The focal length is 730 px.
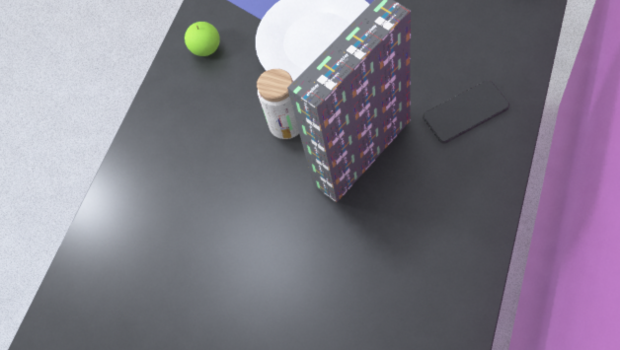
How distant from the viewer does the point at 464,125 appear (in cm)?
126.5

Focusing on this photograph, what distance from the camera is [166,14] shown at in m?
2.51

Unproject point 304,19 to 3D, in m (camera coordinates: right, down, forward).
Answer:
(-0.010, -0.302, 1.415)

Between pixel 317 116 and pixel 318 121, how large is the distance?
13mm

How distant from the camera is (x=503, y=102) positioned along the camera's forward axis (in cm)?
127.6

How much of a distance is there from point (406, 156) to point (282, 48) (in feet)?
1.07

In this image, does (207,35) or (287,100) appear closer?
(287,100)

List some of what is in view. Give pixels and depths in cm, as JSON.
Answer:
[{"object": "jar", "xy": [277, 103], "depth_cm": 119.8}, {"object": "box", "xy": [354, 97], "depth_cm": 104.3}]

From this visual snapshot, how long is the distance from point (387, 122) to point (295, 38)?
0.985 feet

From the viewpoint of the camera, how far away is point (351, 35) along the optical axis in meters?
1.01

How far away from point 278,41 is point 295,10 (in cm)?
7.8

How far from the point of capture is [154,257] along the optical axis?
48.54 inches

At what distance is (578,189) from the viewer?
118.6cm

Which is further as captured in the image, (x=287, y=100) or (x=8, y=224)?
(x=8, y=224)

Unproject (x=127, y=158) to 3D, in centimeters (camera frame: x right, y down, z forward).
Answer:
(-32.5, -3.0, 132.6)

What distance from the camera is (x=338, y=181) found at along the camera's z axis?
1186mm

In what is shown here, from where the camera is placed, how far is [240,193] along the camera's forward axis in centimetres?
126.7

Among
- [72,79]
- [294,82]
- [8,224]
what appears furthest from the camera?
[72,79]
